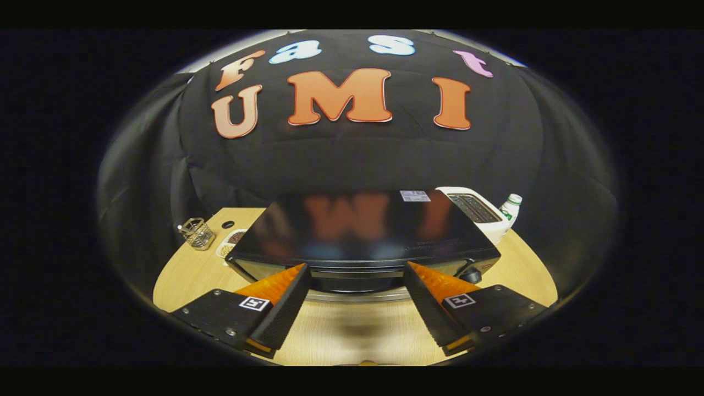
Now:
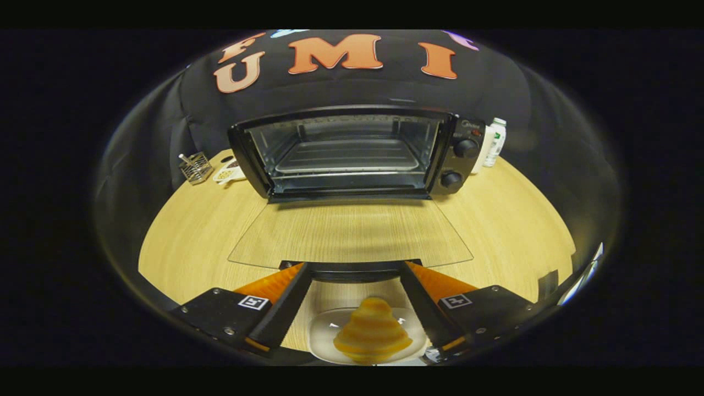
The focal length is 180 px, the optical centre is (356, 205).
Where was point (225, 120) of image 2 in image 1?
[226, 169]
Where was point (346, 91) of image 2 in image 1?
[351, 154]
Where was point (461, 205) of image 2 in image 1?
hidden
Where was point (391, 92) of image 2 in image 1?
[399, 154]
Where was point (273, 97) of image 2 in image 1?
[274, 155]
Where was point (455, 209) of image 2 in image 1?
hidden
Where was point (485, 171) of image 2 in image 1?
hidden
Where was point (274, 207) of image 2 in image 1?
hidden
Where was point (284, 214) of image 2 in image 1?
hidden
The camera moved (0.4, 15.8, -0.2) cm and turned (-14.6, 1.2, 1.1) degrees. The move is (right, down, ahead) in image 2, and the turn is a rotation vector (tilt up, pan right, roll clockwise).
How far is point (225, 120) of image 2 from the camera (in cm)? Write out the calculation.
Match in image 1: (226, 169)
Lens distortion: too large to triangulate
Depth by eye ≈ 68.8 cm
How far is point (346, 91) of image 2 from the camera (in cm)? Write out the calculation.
Match in image 1: (351, 154)
Lens distortion: too large to triangulate
Depth by eye ≈ 64.3 cm
